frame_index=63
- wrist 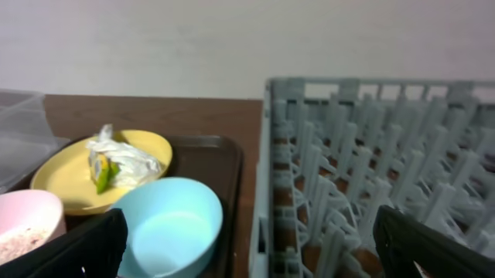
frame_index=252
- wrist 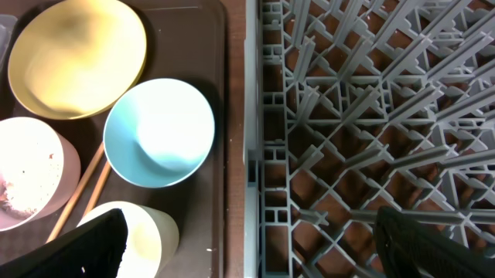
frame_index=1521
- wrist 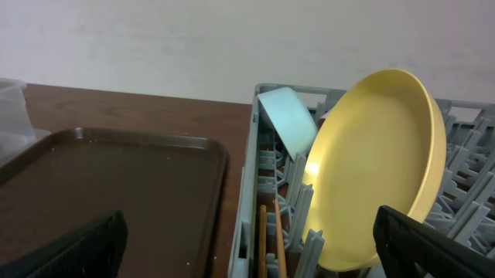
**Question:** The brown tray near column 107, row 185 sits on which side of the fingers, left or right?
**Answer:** Left.

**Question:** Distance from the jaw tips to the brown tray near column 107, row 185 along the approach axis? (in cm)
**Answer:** 20.6 cm.

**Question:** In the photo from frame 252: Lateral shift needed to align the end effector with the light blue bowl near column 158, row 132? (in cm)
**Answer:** Left by 10.6 cm.

